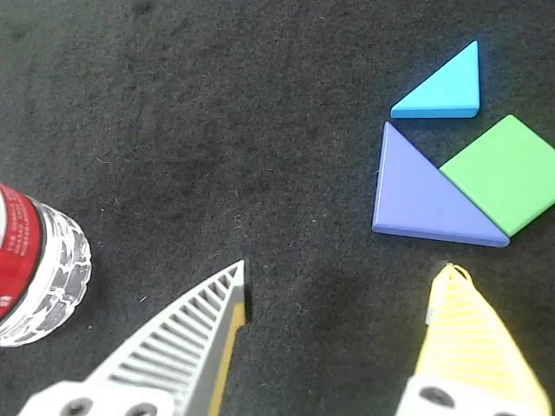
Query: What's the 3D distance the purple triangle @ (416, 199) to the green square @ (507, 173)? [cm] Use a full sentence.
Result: distance from the purple triangle @ (416, 199) to the green square @ (507, 173) is roughly 3.3 cm
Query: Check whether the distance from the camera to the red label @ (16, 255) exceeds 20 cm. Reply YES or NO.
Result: NO
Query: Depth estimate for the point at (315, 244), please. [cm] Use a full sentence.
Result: From the viewpoint of this photo, the point at (315, 244) is 16.0 cm away.
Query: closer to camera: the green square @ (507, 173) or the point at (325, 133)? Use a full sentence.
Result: Weighing the green square @ (507, 173) against the point at (325, 133) for camera distance, the nearer is the green square @ (507, 173).
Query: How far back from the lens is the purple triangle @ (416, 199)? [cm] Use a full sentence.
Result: The purple triangle @ (416, 199) is at a depth of 14.7 cm.
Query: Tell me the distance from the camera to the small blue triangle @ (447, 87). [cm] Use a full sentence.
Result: Along the camera's viewing axis, the small blue triangle @ (447, 87) is 16.2 cm out.
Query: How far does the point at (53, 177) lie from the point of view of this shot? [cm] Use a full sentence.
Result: Along the camera's viewing axis, the point at (53, 177) is 20.0 cm out.
